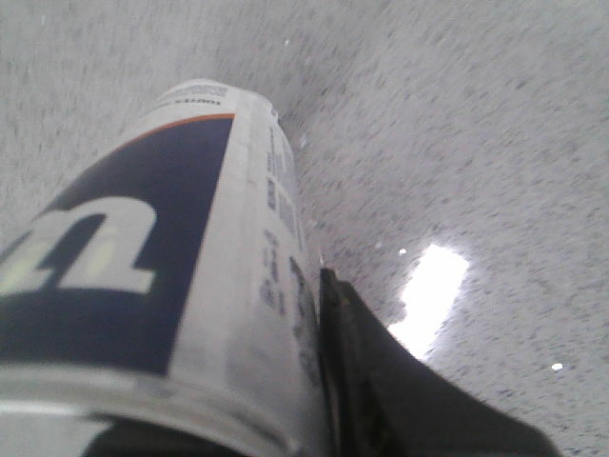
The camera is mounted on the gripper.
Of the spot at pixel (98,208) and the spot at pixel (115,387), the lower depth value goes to the spot at pixel (115,387).
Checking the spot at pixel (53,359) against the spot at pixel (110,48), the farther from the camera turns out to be the spot at pixel (110,48).
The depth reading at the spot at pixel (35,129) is 30.2cm.
